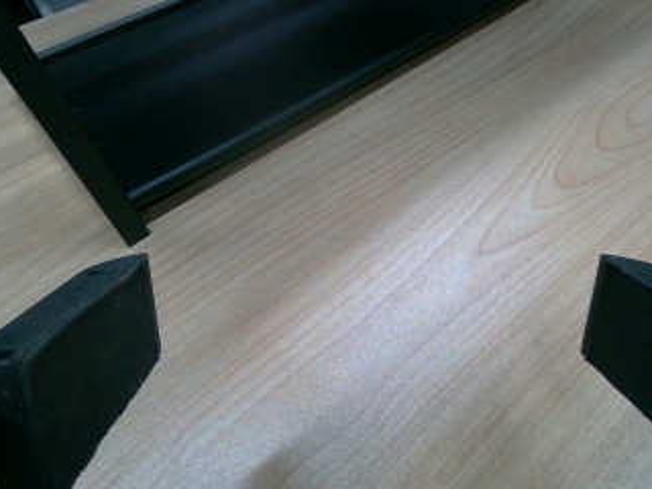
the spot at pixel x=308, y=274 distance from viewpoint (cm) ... 21
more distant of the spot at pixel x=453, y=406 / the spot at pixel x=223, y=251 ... spot at pixel x=223, y=251
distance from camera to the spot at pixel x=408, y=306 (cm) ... 19
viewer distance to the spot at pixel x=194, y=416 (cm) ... 17
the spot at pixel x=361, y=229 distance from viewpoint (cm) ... 23
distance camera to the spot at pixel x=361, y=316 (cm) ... 19
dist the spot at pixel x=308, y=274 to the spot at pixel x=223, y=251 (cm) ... 5
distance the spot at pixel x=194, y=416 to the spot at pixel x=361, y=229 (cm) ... 12
